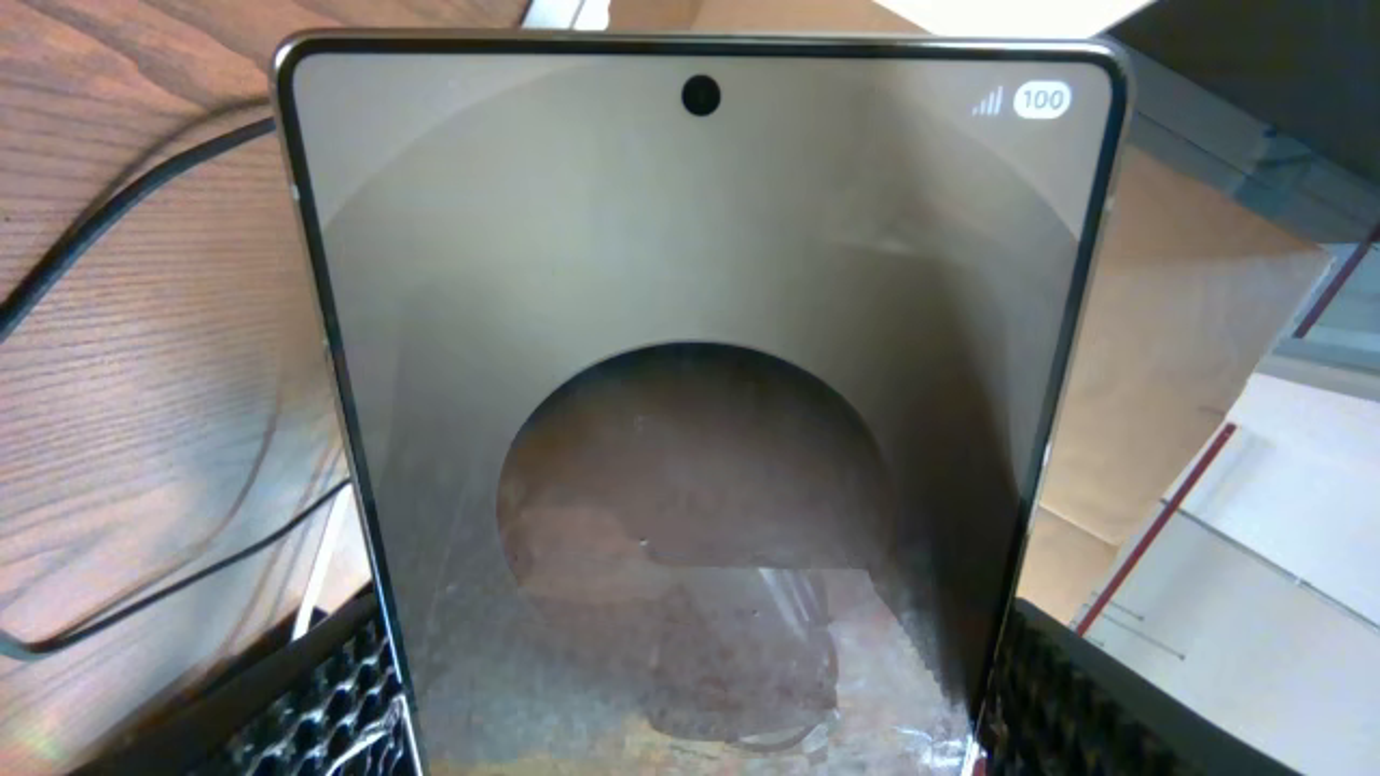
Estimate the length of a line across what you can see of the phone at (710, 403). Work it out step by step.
Real span ≈ 8.0 cm
Edge pixels: (339, 403), (1055, 403)
Span in pixels = 1055 - 339 = 716 px
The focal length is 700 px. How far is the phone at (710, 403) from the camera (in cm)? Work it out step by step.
Depth = focal length * real span / span in pixels = 700 * 8.0 / 716 = 7.8 cm
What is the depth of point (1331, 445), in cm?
228.1
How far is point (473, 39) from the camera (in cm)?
6.5
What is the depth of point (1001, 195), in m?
0.07
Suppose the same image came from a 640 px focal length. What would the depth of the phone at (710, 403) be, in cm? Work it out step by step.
Depth = focal length * real span / span in pixels = 640 * 8.0 / 716 = 7.2 cm
